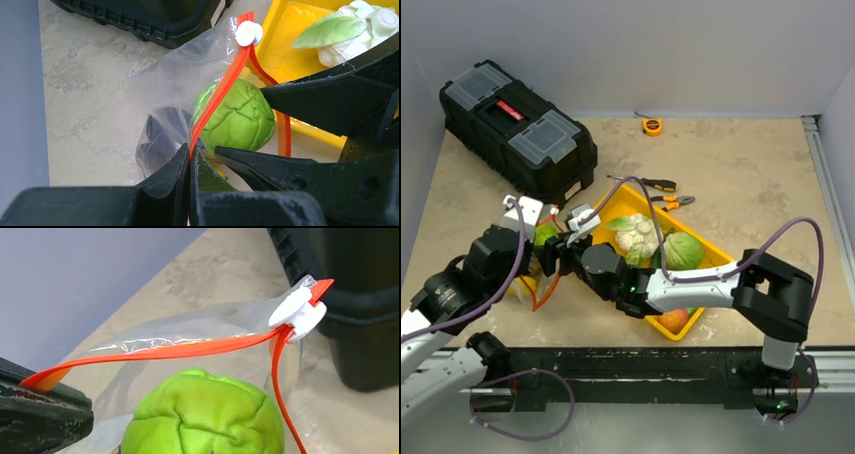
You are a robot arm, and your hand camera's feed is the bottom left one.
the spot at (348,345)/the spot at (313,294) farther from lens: The spot at (348,345).
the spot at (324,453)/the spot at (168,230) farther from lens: The spot at (168,230).
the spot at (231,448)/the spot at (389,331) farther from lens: The spot at (389,331).
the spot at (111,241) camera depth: 0.561 m.
